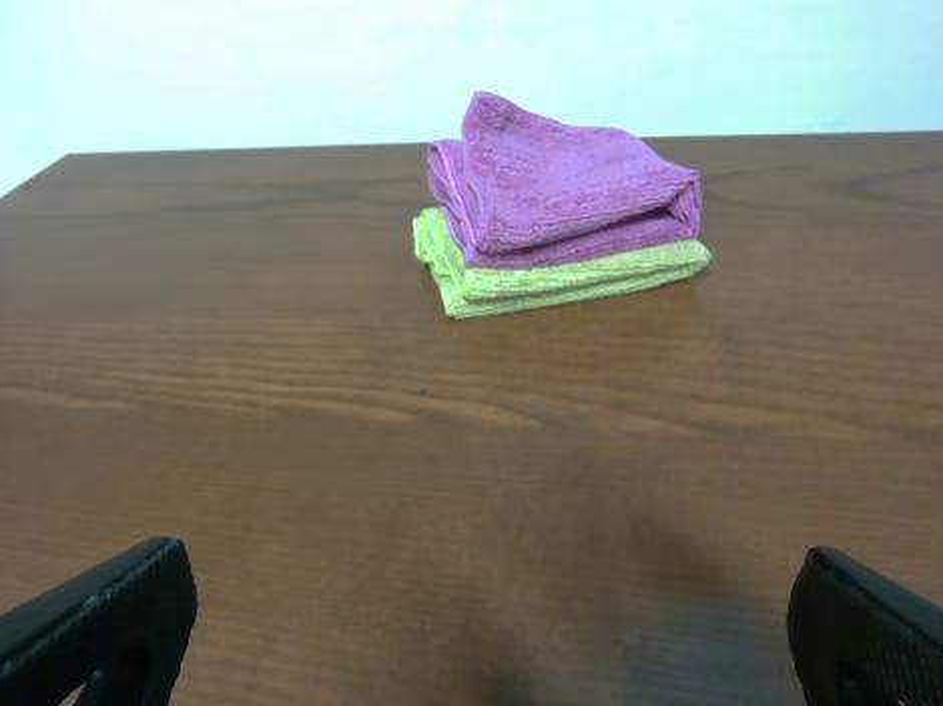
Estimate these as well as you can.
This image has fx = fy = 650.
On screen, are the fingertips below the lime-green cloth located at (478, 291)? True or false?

true

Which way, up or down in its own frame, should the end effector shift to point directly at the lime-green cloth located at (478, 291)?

down

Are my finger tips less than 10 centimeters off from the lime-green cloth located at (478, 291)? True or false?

false

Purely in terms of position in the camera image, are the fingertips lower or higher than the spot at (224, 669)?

higher

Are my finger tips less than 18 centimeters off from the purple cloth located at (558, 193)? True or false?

false

